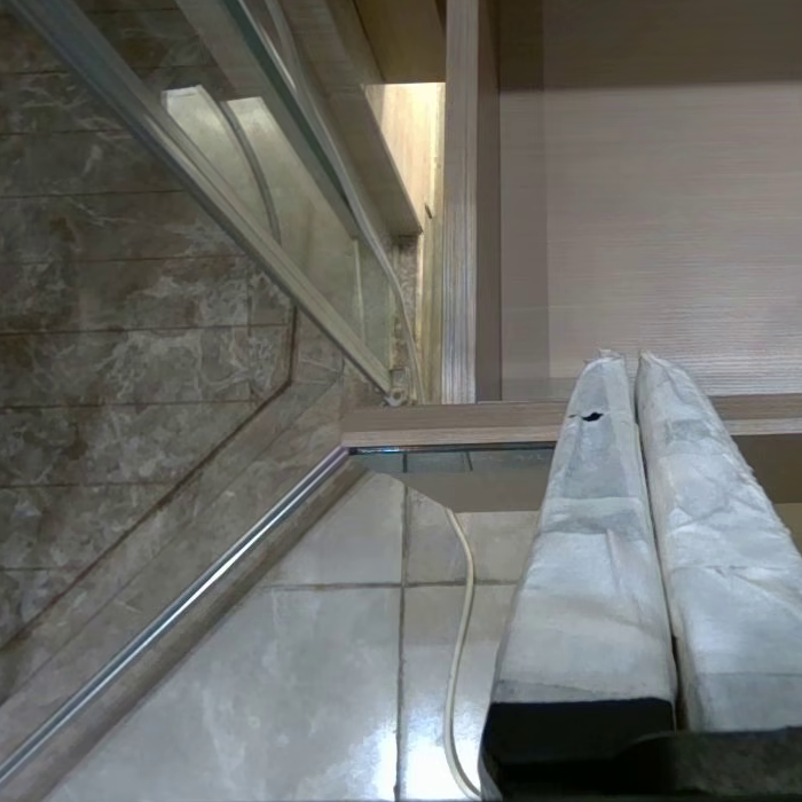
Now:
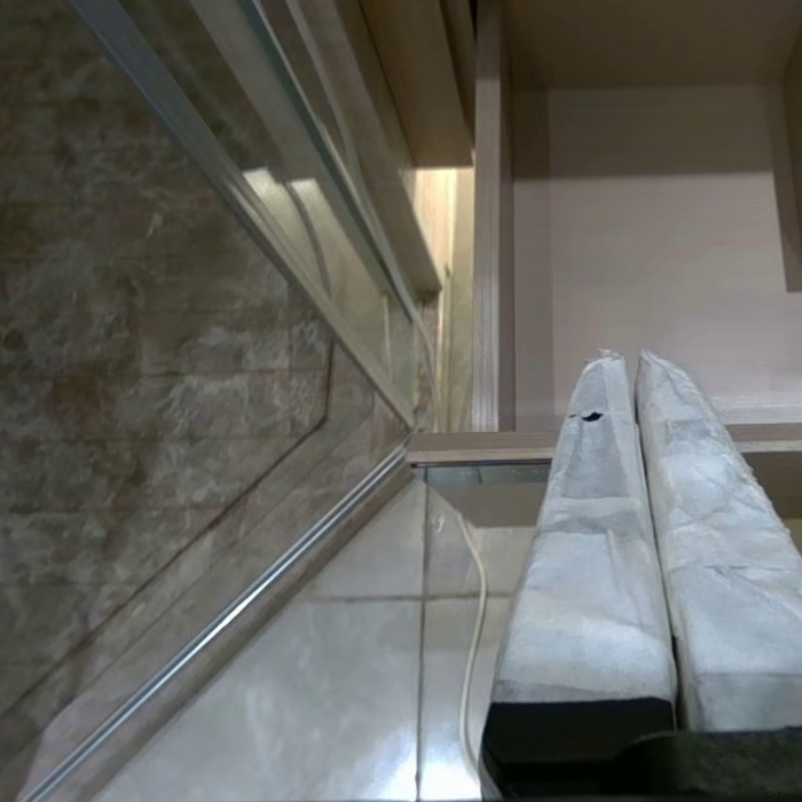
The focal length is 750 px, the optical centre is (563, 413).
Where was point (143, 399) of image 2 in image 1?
[82, 359]
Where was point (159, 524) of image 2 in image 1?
[101, 502]
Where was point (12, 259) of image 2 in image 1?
out of view
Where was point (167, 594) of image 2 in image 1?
[112, 581]
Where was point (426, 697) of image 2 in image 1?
[407, 695]
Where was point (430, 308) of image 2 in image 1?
[407, 254]
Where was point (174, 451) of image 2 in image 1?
[118, 419]
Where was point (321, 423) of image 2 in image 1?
[285, 386]
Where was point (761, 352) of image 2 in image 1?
[799, 302]
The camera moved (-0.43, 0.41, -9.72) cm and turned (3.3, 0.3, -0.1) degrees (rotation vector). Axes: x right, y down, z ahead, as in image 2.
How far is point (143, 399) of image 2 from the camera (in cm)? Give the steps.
In image 1: (82, 359)
Lens distortion: small
With the camera's turn undone = (82, 359) rotated by (-3.3, -0.3, 0.1) degrees = (78, 401)
Disparity in x = 78 − 143 = -65 px
Pixels from centre = 78 − 563 = -485 px
Depth = (focal length × move right − pixels from centre × move ahead) / disparity = (750 × (-0.43) − (-485) × (-9.72)) / (-65) = (-322.5 − 4714.2) / (-65) = -5036.7 / (-65) = 77.5 cm
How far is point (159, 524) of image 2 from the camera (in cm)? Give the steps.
In image 1: (101, 502)
Lens distortion: small
With the camera's turn undone = (101, 502) rotated by (-3.3, -0.3, 0.1) degrees = (91, 546)
Disparity in x = 91 − 159 = -68 px
Pixels from centre = 91 − 563 = -472 px
Depth = (focal length × move right − pixels from centre × move ahead) / disparity = (750 × (-0.43) − (-472) × (-9.72)) / (-68) = (-322.5 − 4587.84) / (-68) = -4910.34 / (-68) = 72.2 cm
